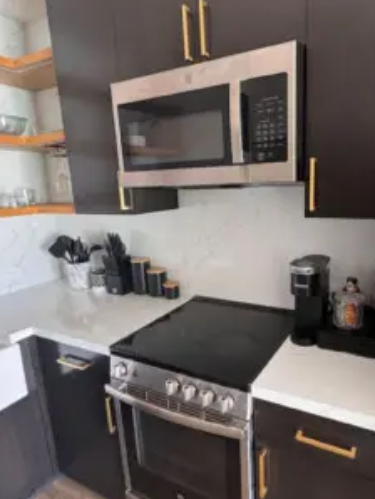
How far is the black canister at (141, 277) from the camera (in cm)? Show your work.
Opposite edges: (139, 256), (139, 294)
Physical size ≈ 20.0 cm
Size in pixels = 294 - 256 = 38 px
Focal length ≈ 360 px
Distance = focal length * physical size / size in pixels = 360 * 20.0 / 38 = 189.5 cm
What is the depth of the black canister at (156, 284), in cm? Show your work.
Opposite edges: (157, 267), (157, 297)
Physical size ≈ 15.7 cm
Size in pixels = 297 - 267 = 30 px
Distance = focal length * physical size / size in pixels = 360 * 15.7 / 30 = 188.4 cm
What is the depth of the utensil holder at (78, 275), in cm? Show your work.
Opposite edges: (76, 263), (76, 290)
Physical size ≈ 15.3 cm
Size in pixels = 290 - 263 = 27 px
Distance = focal length * physical size / size in pixels = 360 * 15.3 / 27 = 204.0 cm
